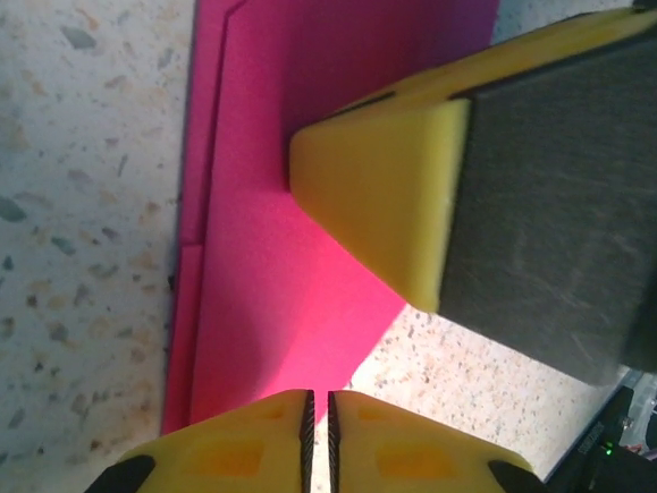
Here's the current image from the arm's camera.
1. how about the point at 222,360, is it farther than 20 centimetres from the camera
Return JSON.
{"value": false}
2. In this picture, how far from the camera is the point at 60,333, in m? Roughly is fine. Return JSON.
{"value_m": 0.07}
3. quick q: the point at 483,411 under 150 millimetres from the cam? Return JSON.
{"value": false}
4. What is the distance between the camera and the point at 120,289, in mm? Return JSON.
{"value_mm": 75}
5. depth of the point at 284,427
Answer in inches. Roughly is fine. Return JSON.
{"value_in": 3}
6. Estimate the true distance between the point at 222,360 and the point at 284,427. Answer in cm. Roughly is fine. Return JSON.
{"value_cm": 3}
